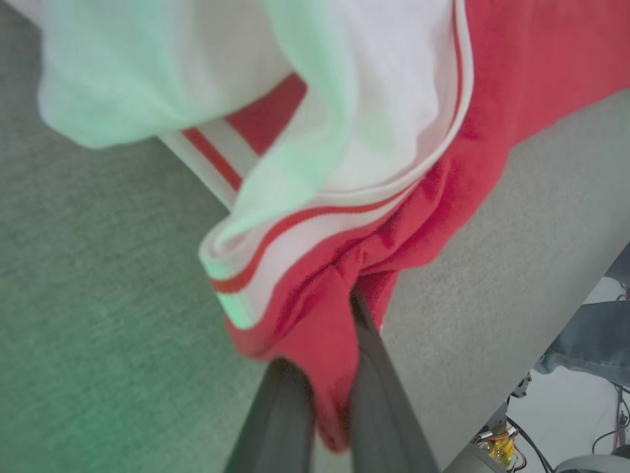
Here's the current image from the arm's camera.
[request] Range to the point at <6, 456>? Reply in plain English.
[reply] The range from the camera to the point at <6, 456> is 3.4 inches.
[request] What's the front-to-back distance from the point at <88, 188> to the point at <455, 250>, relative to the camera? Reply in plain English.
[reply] The depth of the point at <455, 250> exceeds that of the point at <88, 188> by 2.6 inches.
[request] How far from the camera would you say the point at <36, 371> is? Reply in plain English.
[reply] Seen from the camera, the point at <36, 371> lies at a depth of 3.5 inches.
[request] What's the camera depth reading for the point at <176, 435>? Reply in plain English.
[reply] The point at <176, 435> appears at a camera distance of 4.2 inches.
